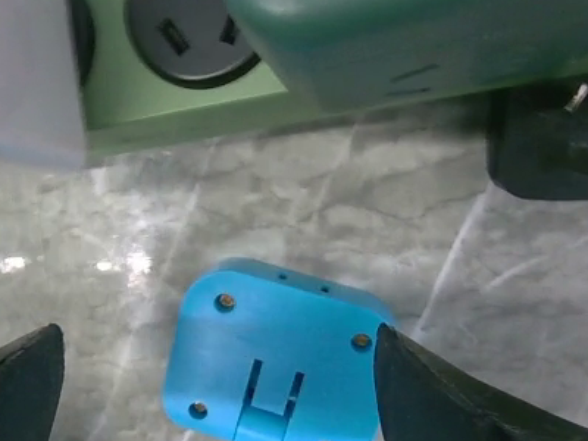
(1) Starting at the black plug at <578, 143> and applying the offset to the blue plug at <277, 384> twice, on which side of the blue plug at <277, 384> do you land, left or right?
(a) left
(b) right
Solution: (a) left
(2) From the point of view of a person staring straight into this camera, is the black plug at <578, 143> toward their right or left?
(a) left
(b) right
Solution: (a) left
